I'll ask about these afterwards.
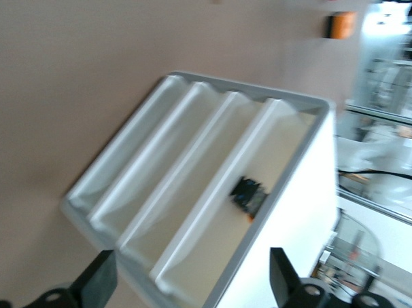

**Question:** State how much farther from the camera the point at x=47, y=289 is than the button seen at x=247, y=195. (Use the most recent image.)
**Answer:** Just about 9.7 cm.

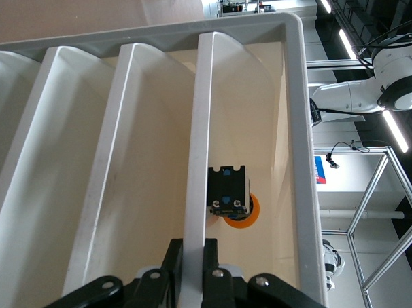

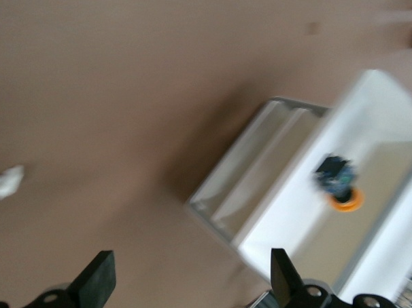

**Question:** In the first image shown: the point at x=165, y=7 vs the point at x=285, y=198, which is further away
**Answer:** That would be the point at x=165, y=7.

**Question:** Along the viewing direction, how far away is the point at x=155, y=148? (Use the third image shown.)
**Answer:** Maybe 41.3 cm.

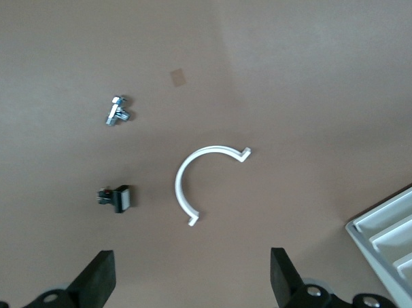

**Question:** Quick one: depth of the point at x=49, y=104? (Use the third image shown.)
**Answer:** Somewhere near 30.6 cm.

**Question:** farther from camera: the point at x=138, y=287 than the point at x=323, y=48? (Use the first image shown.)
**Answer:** No

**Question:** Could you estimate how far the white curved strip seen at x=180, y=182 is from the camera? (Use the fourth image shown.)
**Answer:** 52.4 cm, roughly.

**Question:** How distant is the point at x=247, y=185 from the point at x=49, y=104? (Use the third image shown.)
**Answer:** They're about 31.1 cm apart.

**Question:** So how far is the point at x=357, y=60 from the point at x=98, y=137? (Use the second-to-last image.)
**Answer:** ~70.0 cm

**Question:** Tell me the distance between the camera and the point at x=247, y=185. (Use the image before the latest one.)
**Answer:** The point at x=247, y=185 sits about 45.0 cm away.

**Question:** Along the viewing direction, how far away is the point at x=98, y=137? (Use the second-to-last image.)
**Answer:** The depth is 35.3 cm.

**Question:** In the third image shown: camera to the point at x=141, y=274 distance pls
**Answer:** Around 48.3 cm.

